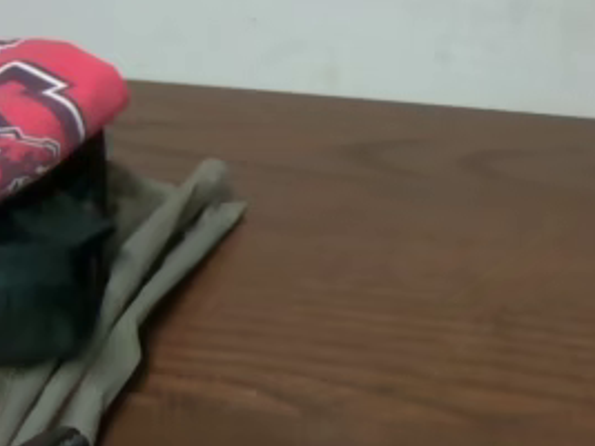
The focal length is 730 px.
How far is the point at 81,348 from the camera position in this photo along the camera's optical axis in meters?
0.301

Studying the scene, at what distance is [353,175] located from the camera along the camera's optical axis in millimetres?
505

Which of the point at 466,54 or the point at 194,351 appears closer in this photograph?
the point at 194,351

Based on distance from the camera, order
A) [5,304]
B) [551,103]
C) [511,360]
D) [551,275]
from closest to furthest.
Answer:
[5,304] < [511,360] < [551,275] < [551,103]

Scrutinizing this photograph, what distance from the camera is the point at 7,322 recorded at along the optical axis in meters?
0.261

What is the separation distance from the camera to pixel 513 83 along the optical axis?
1.926ft

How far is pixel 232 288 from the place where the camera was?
399mm

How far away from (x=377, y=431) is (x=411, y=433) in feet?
0.047

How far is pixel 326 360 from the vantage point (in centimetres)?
35.1

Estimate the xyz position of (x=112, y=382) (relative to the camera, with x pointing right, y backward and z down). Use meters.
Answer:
(-0.072, -0.312, 0.064)

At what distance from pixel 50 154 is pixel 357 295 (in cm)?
16.7

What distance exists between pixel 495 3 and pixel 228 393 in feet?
1.253

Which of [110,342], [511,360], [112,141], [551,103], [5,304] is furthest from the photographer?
[551,103]

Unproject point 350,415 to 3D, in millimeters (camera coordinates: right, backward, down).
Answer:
(25, -322, 85)

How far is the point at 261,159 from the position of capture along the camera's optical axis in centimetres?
52.3

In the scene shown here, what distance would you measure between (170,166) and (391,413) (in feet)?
0.852

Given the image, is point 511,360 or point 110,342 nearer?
point 110,342

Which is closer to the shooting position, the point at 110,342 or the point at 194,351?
the point at 110,342

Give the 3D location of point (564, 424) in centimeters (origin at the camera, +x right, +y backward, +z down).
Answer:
(12.0, -31.1, 9.1)

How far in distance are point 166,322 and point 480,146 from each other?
28.4 cm

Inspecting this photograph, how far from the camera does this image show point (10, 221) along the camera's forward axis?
29.9 cm

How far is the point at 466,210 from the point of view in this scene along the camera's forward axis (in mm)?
465

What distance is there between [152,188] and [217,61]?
197mm
